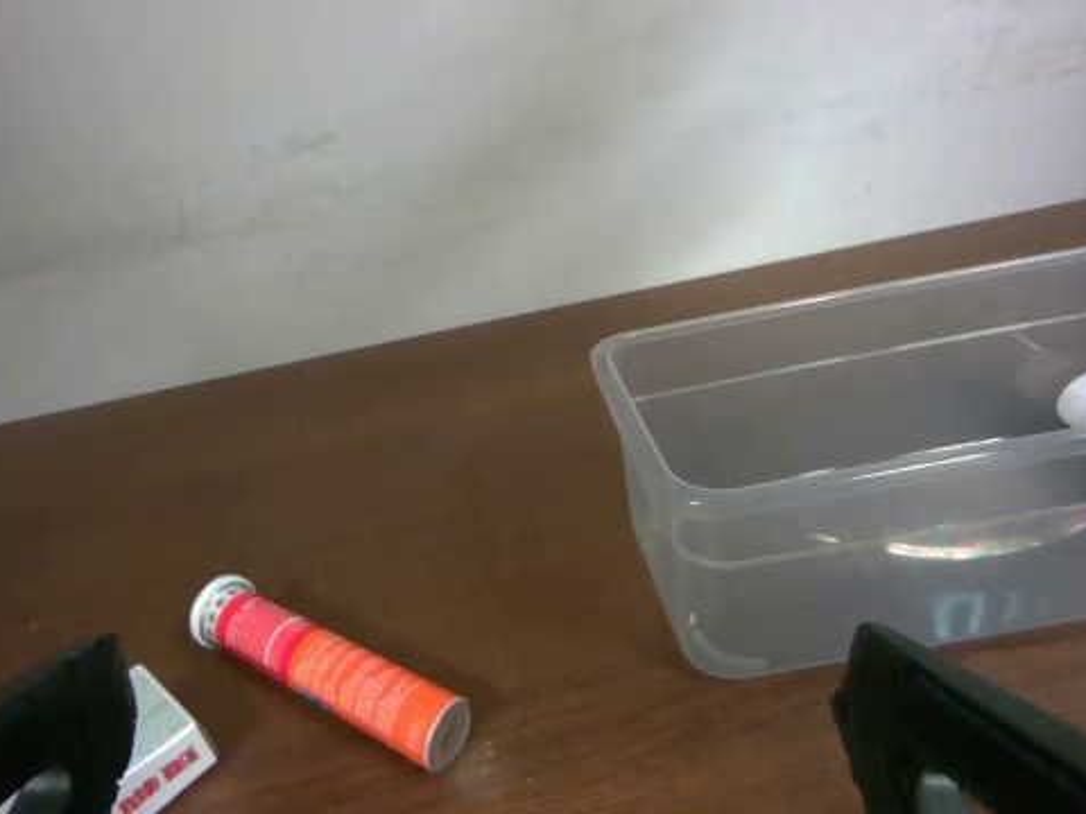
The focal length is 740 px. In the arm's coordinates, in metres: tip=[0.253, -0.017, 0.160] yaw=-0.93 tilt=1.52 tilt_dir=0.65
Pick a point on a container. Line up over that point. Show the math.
Container: pixel (865, 489)
Spot straight below the gripper: below the image
Error right in the image ≈ 0.108 m
Error up in the image ≈ 0.123 m
Image right, in the arm's axes = (cos(yaw), sin(yaw)) = (cos(-0.93), sin(-0.93)) = (0.598, -0.802)
Image up, in the arm's axes = (-sin(yaw), cos(yaw)) = (0.802, 0.598)
Move = error right × image right + error up × image up = 0.108 × (0.598, -0.802) + 0.123 × (0.802, 0.598) = (0.163, -0.013) m
Target = tip + move = (0.253, -0.017) + (0.163, -0.013) = (0.416, -0.030) m
Length of the move = √(0.163² + (-0.013)²) = 0.164 m
Lined up before the move (within 0.02 m)? 0.164 ≥ 0.02, so no
